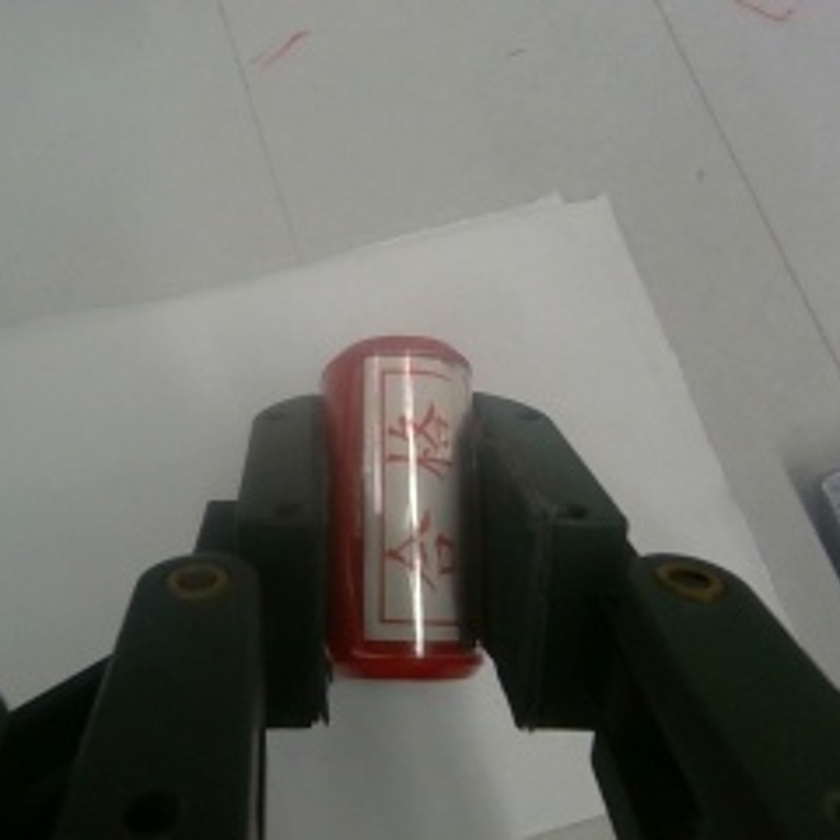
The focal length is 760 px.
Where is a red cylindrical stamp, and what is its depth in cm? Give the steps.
Location: (397, 393)
Edges: (395, 337), (404, 676)
Size in the image = sqrt((404 - 395)^2 + (676 - 337)^2) = 339 px
True size: about 4.3 cm
Depth = focal length * true size / size in the image = 760 * 4.3 / 339 = 9.6 cm
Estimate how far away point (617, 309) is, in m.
0.14
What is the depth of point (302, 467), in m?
0.09
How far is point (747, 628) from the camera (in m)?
0.06
